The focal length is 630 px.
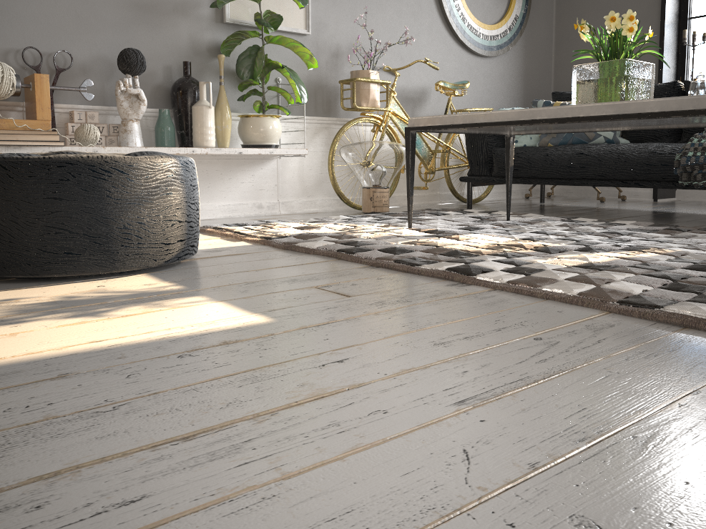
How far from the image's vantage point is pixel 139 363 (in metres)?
1.03

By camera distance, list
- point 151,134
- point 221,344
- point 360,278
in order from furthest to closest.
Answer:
point 151,134 → point 360,278 → point 221,344

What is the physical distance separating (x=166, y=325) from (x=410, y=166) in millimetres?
1688

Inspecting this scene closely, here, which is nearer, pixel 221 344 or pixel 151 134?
pixel 221 344

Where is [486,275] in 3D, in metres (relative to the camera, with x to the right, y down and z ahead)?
(0.35, 0.03, 1.68)

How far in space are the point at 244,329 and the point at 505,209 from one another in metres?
3.19

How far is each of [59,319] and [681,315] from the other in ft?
4.09

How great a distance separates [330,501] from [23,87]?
2.73 meters

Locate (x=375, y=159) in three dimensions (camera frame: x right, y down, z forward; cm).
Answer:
(13, -60, 356)

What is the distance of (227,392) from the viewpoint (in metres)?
0.90

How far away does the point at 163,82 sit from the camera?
331 cm

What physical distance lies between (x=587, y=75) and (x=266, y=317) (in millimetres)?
1670

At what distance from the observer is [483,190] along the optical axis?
15.5ft

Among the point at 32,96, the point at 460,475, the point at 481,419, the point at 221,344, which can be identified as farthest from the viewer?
the point at 32,96

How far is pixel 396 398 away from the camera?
0.87 metres

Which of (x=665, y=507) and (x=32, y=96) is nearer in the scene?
(x=665, y=507)

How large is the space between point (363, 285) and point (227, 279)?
38 cm

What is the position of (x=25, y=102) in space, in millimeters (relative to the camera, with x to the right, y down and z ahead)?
(-1493, -738, 2855)

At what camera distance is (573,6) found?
17.0 ft

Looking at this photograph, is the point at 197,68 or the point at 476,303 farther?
the point at 197,68

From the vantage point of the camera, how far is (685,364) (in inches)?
39.8

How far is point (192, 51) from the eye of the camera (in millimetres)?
3377

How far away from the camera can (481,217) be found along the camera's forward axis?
3298mm
